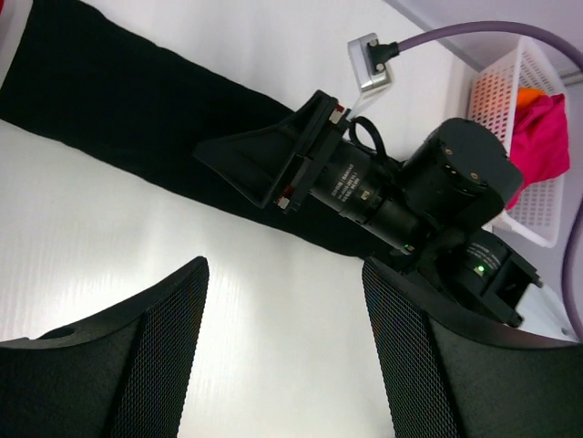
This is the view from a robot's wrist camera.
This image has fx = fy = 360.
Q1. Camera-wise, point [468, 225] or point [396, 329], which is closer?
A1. point [396, 329]

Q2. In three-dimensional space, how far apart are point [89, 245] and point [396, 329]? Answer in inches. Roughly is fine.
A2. about 13 inches

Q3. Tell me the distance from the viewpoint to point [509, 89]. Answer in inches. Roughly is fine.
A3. about 24 inches

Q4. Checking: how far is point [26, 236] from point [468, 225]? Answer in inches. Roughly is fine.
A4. about 14 inches

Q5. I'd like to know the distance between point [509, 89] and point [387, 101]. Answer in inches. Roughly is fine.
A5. about 9 inches

